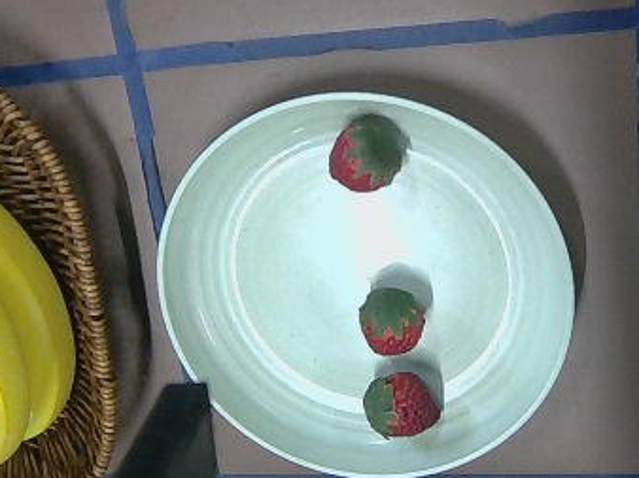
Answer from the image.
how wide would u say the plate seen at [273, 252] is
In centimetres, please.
19.7 centimeters

